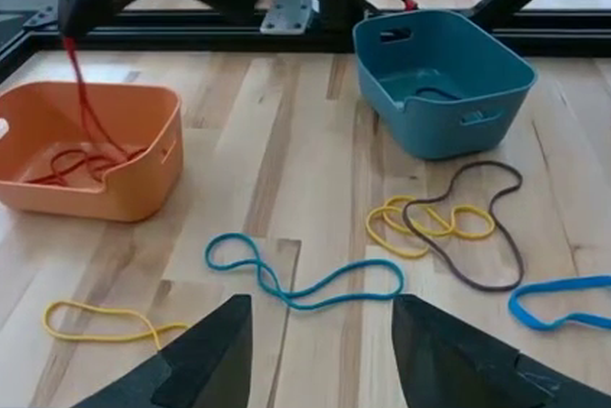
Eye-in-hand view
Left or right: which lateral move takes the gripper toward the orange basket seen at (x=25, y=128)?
left
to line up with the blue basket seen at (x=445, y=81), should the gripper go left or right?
right
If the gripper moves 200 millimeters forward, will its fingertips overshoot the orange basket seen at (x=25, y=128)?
no
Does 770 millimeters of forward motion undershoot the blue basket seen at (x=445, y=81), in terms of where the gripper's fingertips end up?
no
